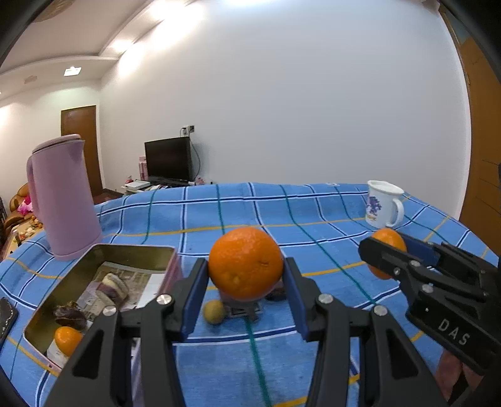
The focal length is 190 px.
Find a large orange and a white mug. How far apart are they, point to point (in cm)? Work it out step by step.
Large orange: pixel (246, 263), depth ≈ 10.2 cm
White mug: pixel (385, 207), depth ≈ 34.9 cm
Difference across the image ≈ 31.9 cm
Depth difference = 34.9 - 10.2 = 24.7 cm
Total distance = sqrt(difference across the image^2 + depth difference^2) = sqrt(31.9^2 + 24.7^2) = 40.3 cm
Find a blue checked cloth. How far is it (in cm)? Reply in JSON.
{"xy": [216, 366], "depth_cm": 13.0}
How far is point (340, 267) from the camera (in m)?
0.258
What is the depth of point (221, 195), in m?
0.434
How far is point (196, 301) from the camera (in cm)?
8.5
